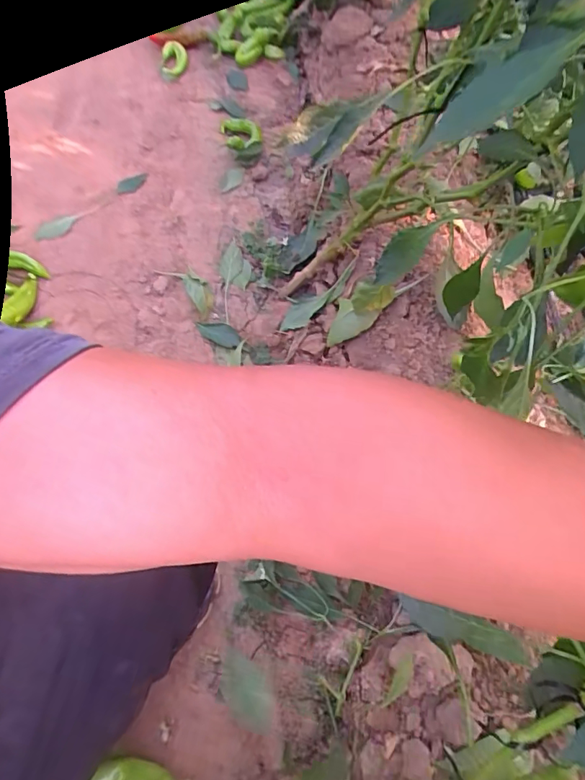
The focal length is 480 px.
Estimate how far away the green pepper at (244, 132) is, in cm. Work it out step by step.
Opposite edges: (220, 132), (261, 132)
Physical size ~ 8.1 cm
Size in the image = 261 - 220 = 41 px
Depth = focal length * physical size / size in the image = 480 * 8.1 / 41 = 94.8 cm
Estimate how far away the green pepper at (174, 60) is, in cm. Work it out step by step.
Opposite edges: (174, 41), (174, 79)
Physical size ~ 8.7 cm
Size in the image = 79 - 41 = 38 px
Depth = focal length * physical size / size in the image = 480 * 8.7 / 38 = 109.9 cm
